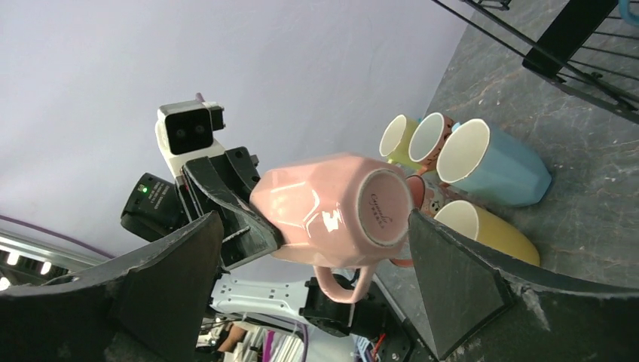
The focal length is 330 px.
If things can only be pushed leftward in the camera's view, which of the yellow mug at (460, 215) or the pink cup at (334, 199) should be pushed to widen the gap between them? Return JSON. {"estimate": "the pink cup"}
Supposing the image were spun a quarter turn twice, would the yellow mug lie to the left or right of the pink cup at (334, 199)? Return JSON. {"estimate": "left"}
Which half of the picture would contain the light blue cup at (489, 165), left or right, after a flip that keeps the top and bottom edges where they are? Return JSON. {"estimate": "left"}
